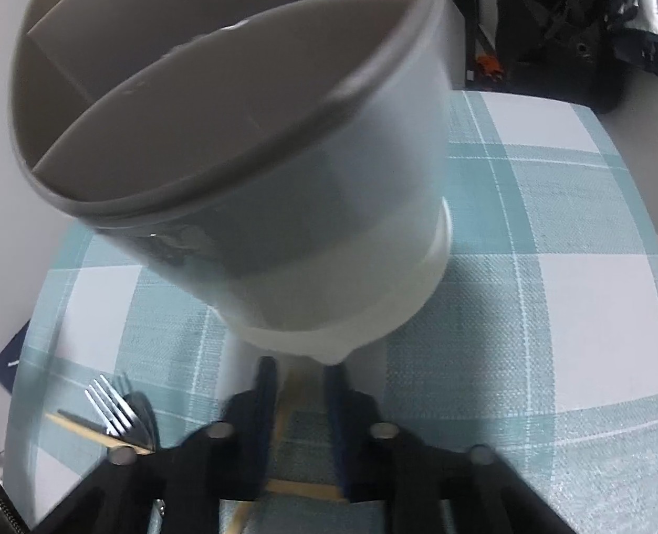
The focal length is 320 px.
Is the surface at x=303, y=434 in front of the surface at x=461, y=154, as seen from the camera? -> yes
is the surface at x=310, y=389 behind the surface at x=34, y=392 depth-wise -> no
How far would I have to move to get from the surface at x=231, y=328 to the surface at x=310, y=389 in a straight line? -> 1.9 inches
What's the camera's distance to the surface at x=532, y=85? -> 12.6 inches
